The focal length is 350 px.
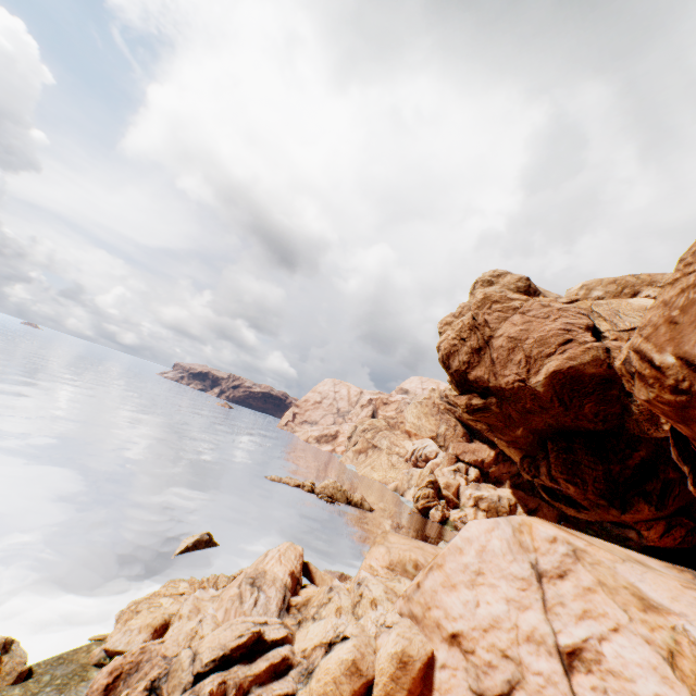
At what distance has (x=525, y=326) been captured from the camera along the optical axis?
3738 centimetres

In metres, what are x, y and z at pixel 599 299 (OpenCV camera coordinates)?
(31.79, -6.11, 43.94)

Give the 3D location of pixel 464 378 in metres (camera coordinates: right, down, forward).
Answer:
(14.61, 3.87, 43.50)

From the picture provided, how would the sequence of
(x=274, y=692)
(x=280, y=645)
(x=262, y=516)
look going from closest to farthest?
1. (x=274, y=692)
2. (x=280, y=645)
3. (x=262, y=516)

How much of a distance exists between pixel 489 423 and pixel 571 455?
8.70 meters

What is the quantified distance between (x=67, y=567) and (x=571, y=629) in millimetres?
23280

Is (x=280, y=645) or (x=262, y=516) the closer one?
(x=280, y=645)

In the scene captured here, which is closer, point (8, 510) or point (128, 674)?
point (128, 674)

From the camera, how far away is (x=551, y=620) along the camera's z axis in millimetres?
9102

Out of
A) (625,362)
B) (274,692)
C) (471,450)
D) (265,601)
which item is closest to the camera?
(274,692)

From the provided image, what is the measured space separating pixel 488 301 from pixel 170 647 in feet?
135

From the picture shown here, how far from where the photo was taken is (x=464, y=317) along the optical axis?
4703cm

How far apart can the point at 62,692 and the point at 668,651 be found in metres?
17.7

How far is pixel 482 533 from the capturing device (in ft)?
35.8

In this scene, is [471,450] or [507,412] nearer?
[507,412]

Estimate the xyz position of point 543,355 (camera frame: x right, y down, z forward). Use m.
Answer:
(19.51, 0.71, 34.78)

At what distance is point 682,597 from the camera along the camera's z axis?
826cm

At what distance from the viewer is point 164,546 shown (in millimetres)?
23875

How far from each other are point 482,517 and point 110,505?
58363mm

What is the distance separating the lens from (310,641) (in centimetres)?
1119

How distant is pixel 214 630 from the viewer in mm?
11703

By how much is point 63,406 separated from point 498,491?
77997 millimetres

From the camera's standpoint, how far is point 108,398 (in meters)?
74.0
